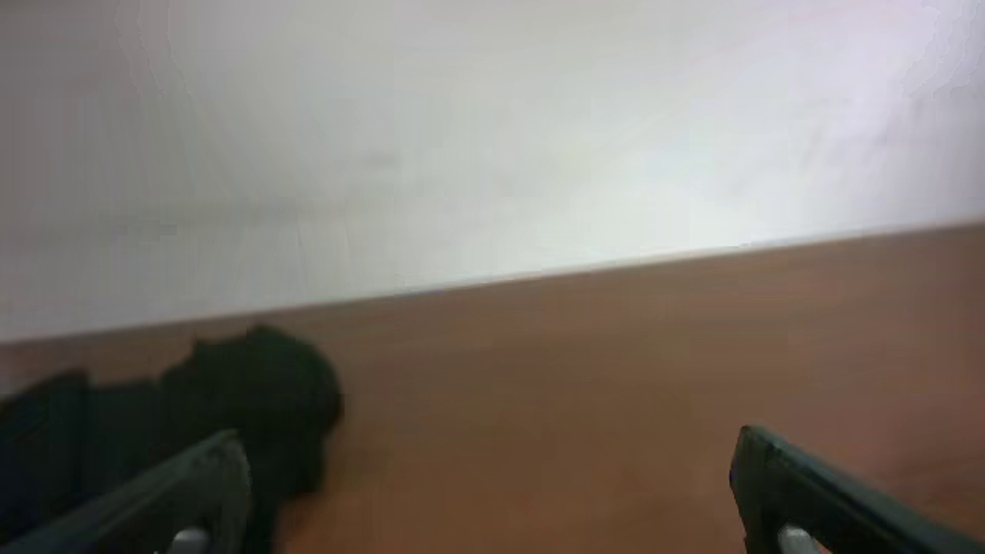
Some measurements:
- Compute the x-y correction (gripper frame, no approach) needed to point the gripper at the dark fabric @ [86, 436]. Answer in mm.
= left by 239, then down by 140
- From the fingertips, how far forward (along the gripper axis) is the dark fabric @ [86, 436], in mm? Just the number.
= 149
